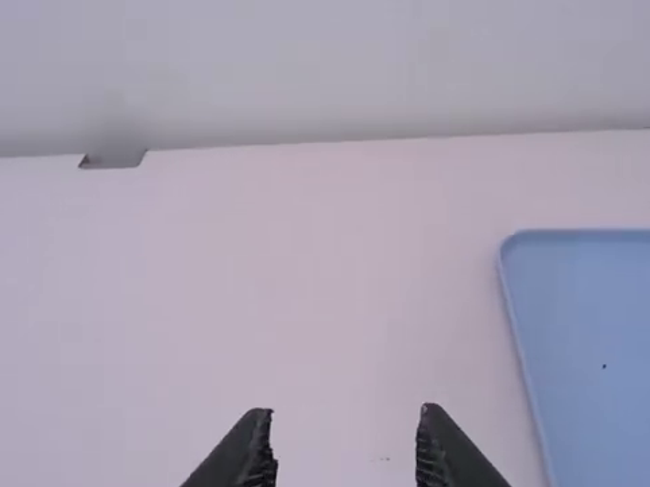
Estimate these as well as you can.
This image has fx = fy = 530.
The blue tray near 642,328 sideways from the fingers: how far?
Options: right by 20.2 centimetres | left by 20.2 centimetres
right by 20.2 centimetres
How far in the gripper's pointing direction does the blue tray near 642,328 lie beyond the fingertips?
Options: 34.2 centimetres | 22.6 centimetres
22.6 centimetres
